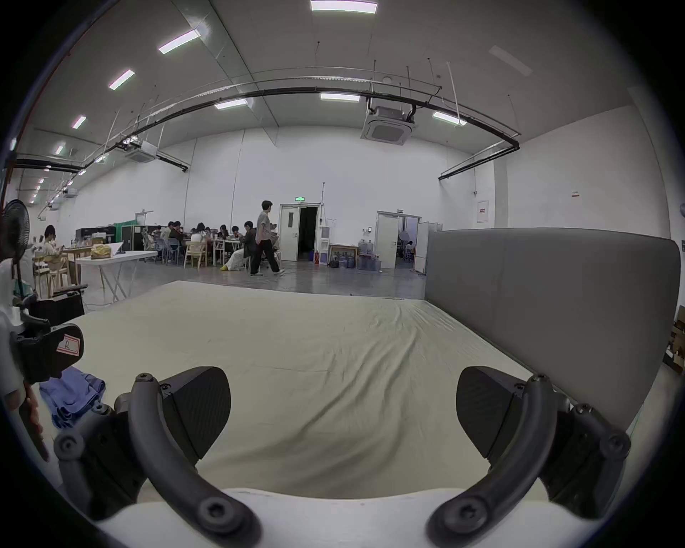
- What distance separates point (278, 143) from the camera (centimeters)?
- Estimated at 649.7 cm.
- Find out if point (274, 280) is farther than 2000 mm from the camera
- yes
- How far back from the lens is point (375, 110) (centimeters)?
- I'd estimate 308.6 cm.
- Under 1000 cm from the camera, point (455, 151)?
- yes
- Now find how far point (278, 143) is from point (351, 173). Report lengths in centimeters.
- Close to 308.1 cm.
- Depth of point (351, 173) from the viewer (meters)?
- It's 6.908 m away.
